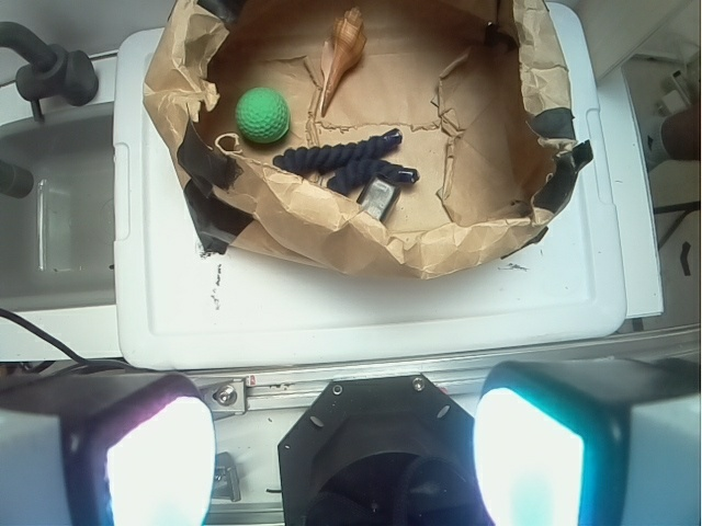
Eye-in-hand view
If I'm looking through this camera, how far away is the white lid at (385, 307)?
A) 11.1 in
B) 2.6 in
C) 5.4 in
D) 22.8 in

A

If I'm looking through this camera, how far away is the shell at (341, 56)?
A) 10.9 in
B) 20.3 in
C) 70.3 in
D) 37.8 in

A

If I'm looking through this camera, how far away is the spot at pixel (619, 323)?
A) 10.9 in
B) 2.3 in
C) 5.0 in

A

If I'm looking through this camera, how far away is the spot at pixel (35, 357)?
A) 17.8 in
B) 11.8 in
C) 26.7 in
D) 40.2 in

B

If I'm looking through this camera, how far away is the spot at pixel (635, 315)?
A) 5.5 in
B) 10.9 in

B

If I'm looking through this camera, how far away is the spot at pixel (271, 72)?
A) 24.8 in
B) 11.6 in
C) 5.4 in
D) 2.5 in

B

